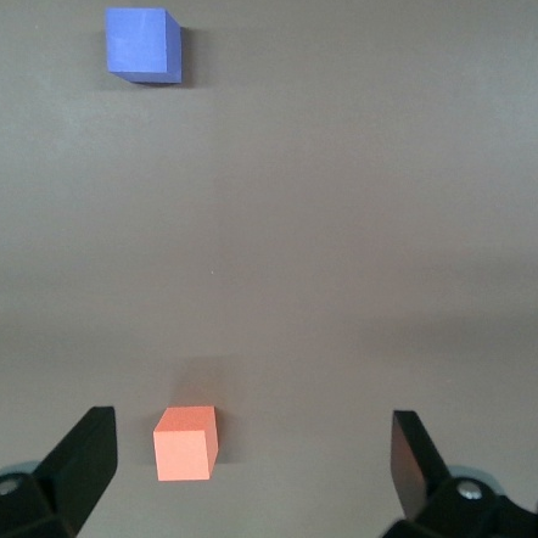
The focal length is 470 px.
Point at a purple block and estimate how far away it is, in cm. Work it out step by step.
Position in the image: (144, 44)
Edges: (143, 7), (143, 83)
Size in the image = 83 - 7 = 76 px
Physical size ≈ 7.6 cm
Distance from the camera = focal length · physical size / size in the image = 470 · 7.6 / 76 = 47.0 cm
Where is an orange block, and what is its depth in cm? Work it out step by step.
Position in the image: (188, 442)
Edges: (184, 406), (187, 480)
Size in the image = √((187 - 184)² + (480 - 406)²) = 74 px
Physical size ≈ 8.5 cm
Distance from the camera = focal length · physical size / size in the image = 470 · 8.5 / 74 = 54.0 cm
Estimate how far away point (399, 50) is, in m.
0.516
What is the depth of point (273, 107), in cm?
52.9
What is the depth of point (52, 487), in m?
0.113
